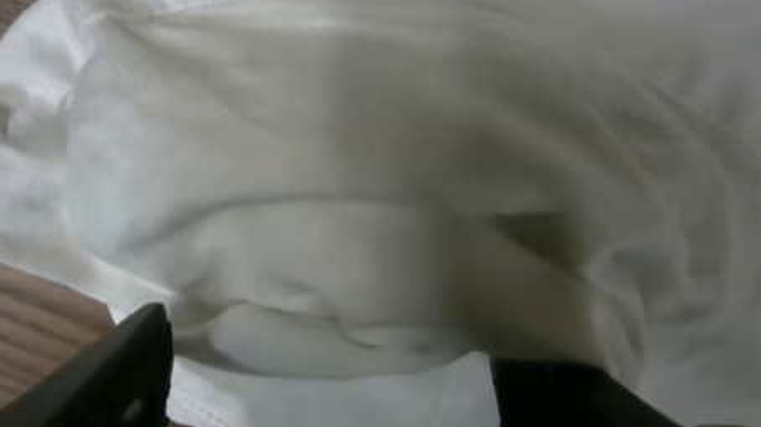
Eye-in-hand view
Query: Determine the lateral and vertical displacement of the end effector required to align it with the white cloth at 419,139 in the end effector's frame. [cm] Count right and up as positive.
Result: (1.5, 3.1)
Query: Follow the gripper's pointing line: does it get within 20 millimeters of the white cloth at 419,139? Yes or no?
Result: No
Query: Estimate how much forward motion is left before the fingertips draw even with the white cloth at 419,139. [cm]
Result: 1.4
